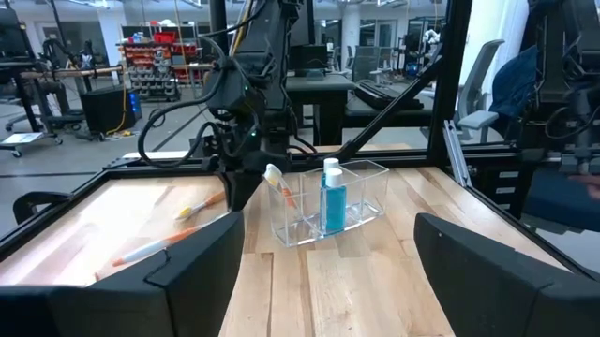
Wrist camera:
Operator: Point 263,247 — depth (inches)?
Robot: Point 263,247 sits about 16.4 inches away.
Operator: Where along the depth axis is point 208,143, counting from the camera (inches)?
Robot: The camera is 17.5 inches from point 208,143.
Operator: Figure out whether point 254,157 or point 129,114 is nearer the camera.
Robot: Point 254,157, by the look of it.
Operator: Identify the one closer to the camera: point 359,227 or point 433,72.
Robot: Point 359,227, I think.
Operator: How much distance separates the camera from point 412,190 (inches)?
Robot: It's about 22.6 inches away.
